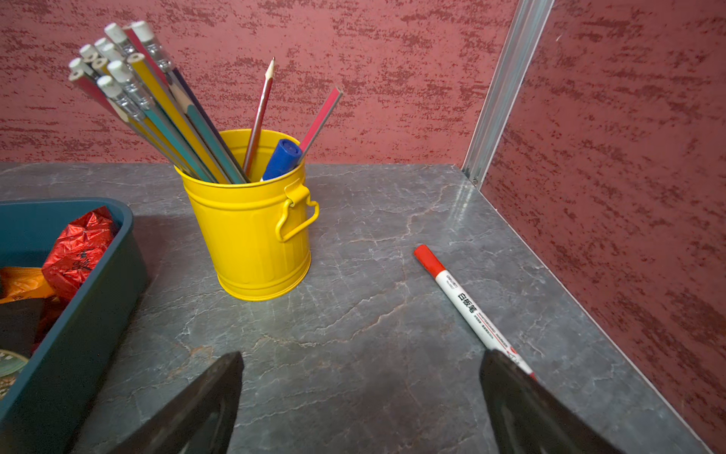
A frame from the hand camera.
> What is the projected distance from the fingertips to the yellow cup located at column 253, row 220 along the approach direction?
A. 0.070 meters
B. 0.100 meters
B
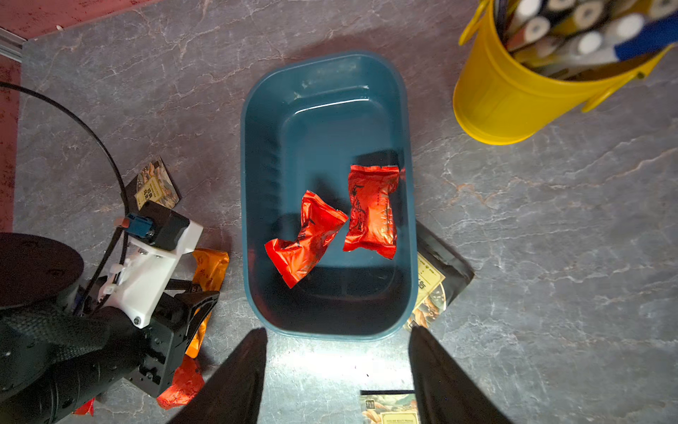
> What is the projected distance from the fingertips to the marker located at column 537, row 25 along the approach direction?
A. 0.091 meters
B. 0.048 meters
A
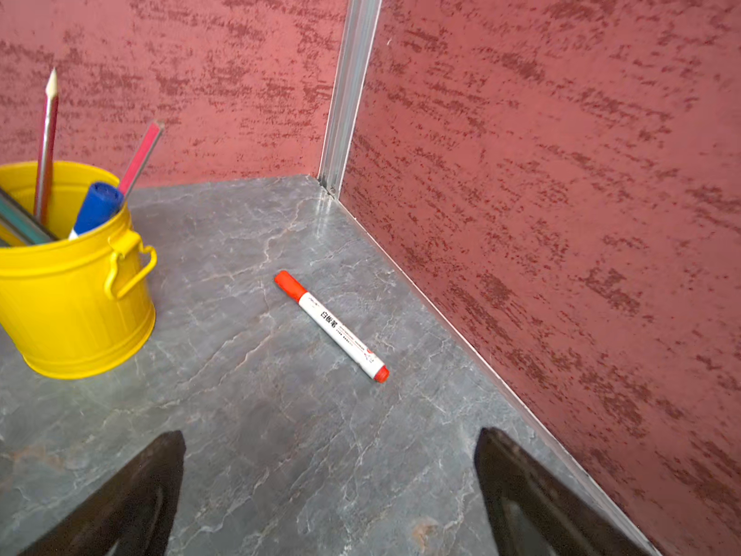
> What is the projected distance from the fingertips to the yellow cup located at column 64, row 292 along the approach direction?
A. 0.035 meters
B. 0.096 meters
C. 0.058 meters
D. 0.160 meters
B
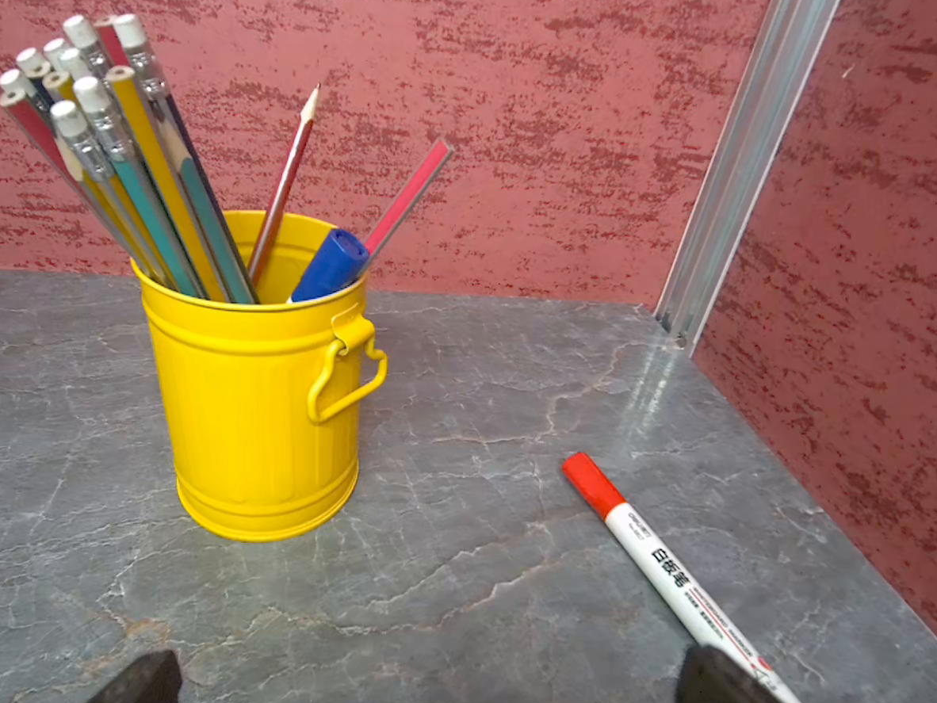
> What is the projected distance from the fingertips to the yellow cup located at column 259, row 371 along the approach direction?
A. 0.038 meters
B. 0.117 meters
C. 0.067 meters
B
